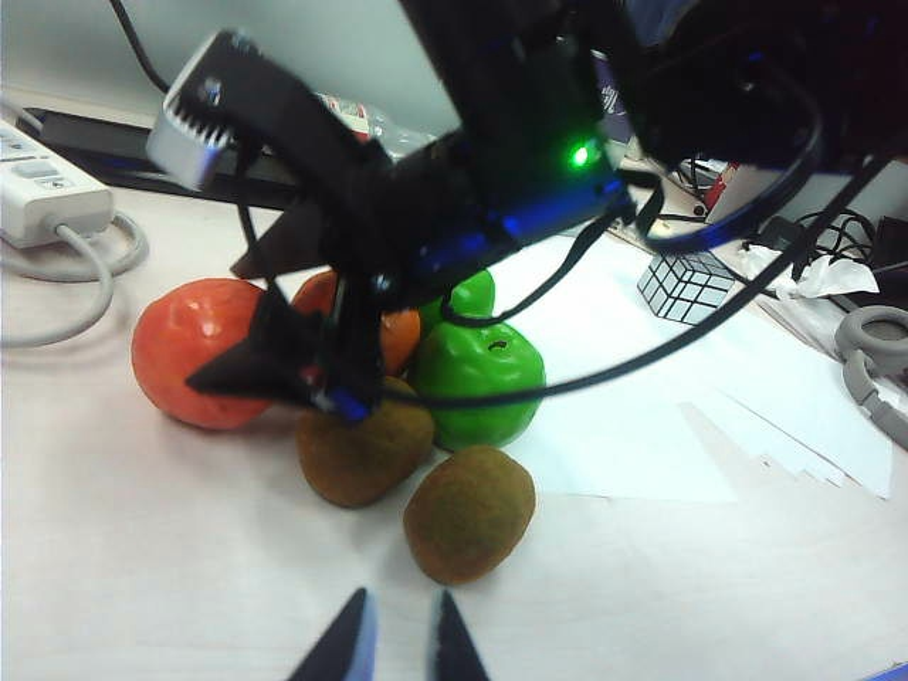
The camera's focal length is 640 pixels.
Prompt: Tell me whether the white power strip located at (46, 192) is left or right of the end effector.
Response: That's left.

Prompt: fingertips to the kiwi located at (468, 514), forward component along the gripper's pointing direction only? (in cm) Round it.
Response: Close to 15cm.

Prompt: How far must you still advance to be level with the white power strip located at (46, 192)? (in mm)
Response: 294mm in the pointing direction.

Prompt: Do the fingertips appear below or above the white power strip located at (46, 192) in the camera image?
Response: In the camera image, the fingertips are below the white power strip located at (46, 192).

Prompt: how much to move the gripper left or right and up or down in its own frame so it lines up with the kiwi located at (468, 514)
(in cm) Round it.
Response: Move the gripper 1cm to the right and 13cm down.

